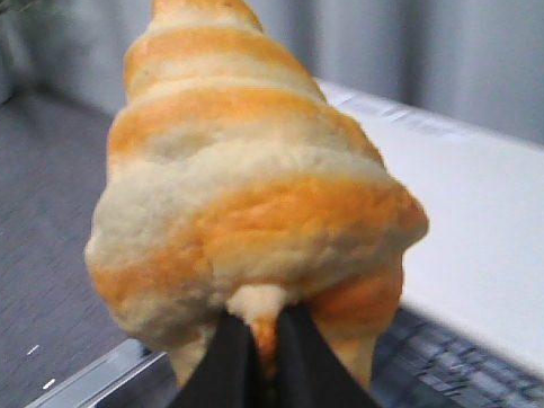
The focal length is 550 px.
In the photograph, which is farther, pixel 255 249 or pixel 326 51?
pixel 326 51

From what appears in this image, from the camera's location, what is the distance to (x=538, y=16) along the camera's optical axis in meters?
0.45

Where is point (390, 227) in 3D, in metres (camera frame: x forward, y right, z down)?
(0.120, 0.026, 0.005)

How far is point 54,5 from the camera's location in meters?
0.85

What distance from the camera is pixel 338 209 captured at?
0.371ft

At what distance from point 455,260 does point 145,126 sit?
0.21 m

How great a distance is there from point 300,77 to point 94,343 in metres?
0.43

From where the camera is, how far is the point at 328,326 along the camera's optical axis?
0.377 feet

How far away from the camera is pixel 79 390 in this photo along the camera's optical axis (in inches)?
16.63

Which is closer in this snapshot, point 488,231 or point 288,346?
point 288,346

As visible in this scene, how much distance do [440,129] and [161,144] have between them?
33.6cm

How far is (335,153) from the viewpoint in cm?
12.3

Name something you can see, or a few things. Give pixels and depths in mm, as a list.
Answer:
- bread (240, 187): 113 mm

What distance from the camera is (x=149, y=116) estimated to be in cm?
12.6

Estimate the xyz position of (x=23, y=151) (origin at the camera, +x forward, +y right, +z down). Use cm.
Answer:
(80.9, -36.5, -7.7)

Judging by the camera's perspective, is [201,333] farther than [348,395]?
Yes

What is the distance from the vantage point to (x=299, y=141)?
0.12m
